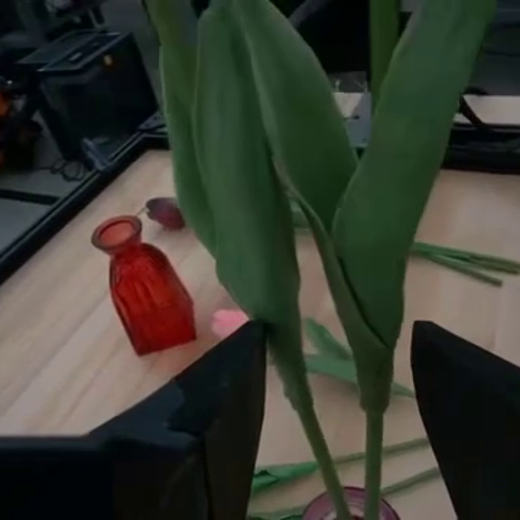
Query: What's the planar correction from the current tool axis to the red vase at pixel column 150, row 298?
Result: Left 0.128 m, then down 0.095 m.
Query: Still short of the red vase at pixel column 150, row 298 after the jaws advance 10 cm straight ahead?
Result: Yep.
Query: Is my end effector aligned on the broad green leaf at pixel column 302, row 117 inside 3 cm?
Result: Nope.
